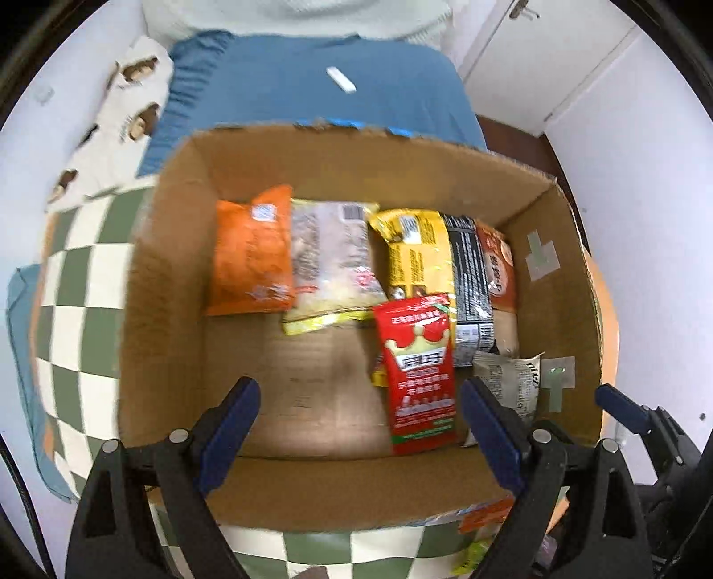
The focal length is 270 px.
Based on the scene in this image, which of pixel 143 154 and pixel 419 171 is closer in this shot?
pixel 419 171

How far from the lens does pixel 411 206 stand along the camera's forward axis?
0.245 metres

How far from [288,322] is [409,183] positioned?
15.4 centimetres

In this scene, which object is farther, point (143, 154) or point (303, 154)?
point (143, 154)

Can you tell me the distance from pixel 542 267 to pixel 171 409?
326 millimetres

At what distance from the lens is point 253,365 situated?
20.9 cm

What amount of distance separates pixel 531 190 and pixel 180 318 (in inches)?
12.37

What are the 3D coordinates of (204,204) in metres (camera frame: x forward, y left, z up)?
(0.189, 0.123, 0.079)

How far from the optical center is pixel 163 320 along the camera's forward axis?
145 millimetres

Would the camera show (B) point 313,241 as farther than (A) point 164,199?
Yes

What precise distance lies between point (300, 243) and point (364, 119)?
2.650 feet

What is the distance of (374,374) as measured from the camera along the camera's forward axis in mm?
220

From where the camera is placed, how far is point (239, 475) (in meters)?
0.153

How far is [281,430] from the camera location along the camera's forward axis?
202mm

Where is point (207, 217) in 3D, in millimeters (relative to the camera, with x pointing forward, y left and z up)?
(197, 123, 71)

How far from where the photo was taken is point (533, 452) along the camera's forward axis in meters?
0.060

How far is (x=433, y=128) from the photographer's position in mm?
832

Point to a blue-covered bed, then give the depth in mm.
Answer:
[312,89], 771 mm
